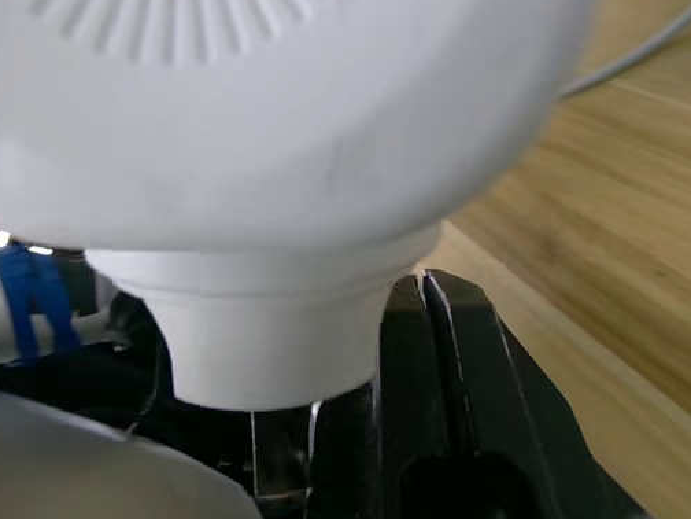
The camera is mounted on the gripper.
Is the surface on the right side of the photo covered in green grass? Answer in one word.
No
Range to the point at (34, 65)?
6.6 cm.
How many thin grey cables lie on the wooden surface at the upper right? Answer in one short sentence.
There is one grey cable there.
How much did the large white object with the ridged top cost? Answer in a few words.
Can't tell from the photo.
How far are the point at (405, 198) and the spot at pixel (252, 83) from each other?
2.3 cm.
What is the distance between the camera and the spot at pixel (252, 83)?
6.5 cm.
What's the depth of the point at (239, 176) in this frame?
6.5 cm.
